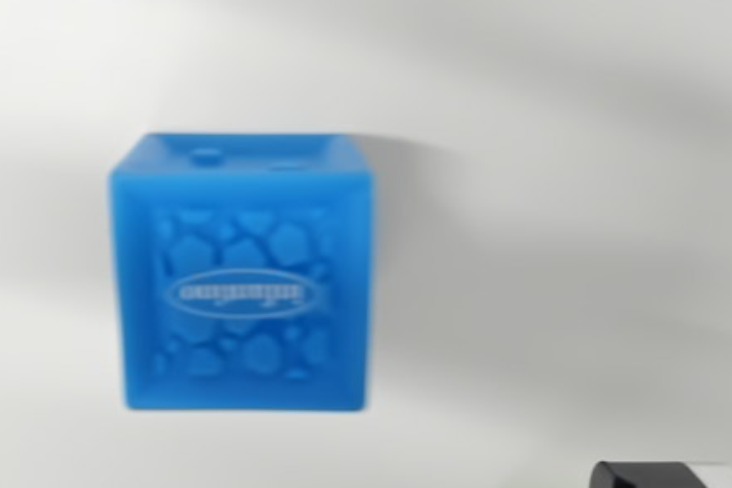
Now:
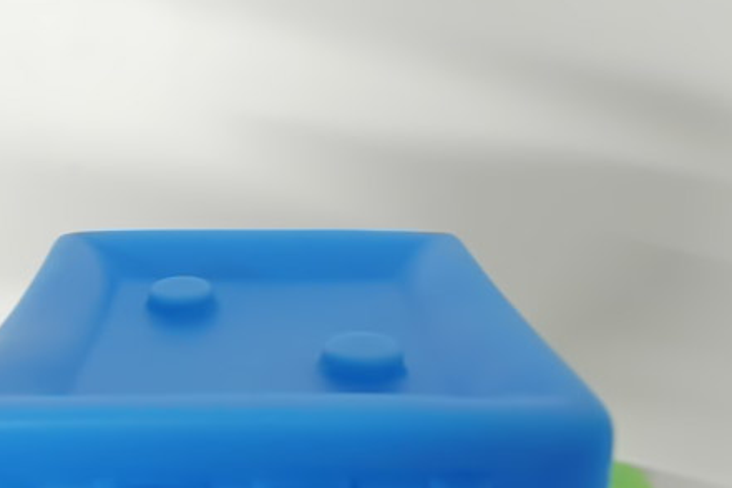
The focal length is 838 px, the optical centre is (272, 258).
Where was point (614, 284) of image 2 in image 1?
[641, 355]
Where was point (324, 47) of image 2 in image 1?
[361, 118]
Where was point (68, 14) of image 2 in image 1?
[108, 80]
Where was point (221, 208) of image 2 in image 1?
hidden
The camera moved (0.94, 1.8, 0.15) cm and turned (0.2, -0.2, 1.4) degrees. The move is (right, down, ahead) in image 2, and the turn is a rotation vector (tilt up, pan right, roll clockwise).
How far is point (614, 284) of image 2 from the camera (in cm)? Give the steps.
Same point in image 1: (641, 355)
Lens distortion: small
Corrected for the turn = (641, 355) rotated by (-0.2, 0.2, -1.4) degrees = (647, 349)
Disparity in y = 349 − 284 = 65 px
Pixels from centre = 349 − 258 = 91 px
Depth = (focal length × move down − pixels from centre × move ahead) ÷ disparity = (838 × 1.8 − 91 × 0.15) ÷ 65 = (1508.4 − 13.65) ÷ 65 = 1494.75 ÷ 65 = 23.0 cm
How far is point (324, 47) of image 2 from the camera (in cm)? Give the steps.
Same point in image 1: (361, 118)
Lens distortion: small
Corrected for the turn = (361, 118) rotated by (-0.2, 0.2, -1.4) degrees = (360, 119)
Disparity in y = 119 − 47 = 72 px
Pixels from centre = 119 − 258 = -139 px
Depth = (focal length × move down − pixels from centre × move ahead) ÷ disparity = (838 × 1.8 − (-139) × 0.15) ÷ 72 = (1508.4 − (-20.85)) ÷ 72 = 1529.25 ÷ 72 = 21.2 cm
